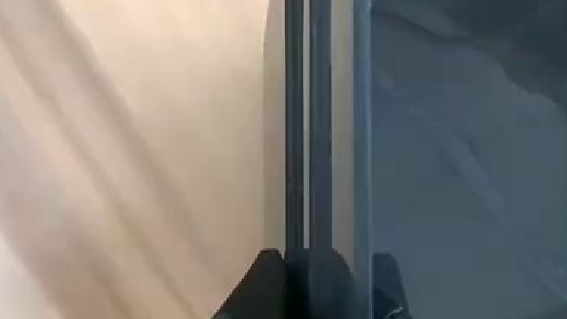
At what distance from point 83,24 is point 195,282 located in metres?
0.14

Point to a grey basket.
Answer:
(521,170)

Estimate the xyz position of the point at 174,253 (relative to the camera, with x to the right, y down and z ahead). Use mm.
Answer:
(-58, 50, 250)

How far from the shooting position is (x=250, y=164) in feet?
0.79

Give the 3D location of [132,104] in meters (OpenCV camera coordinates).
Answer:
(-0.072, -0.026, 0.226)

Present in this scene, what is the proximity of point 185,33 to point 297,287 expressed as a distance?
0.18 m

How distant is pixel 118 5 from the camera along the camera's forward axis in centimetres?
23.3

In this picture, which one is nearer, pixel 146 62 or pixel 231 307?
pixel 231 307

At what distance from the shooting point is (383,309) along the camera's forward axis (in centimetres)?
7.5

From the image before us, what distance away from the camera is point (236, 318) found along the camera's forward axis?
0.229ft

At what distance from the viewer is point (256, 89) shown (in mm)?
250

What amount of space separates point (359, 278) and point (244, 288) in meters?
0.02

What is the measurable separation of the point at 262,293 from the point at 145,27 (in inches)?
7.48

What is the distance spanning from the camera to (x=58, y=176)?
0.773 feet

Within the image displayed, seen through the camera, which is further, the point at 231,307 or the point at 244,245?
the point at 244,245

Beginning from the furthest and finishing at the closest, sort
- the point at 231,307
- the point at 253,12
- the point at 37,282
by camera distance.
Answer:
1. the point at 253,12
2. the point at 37,282
3. the point at 231,307

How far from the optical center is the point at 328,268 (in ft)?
0.25

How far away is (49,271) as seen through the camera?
0.744 ft
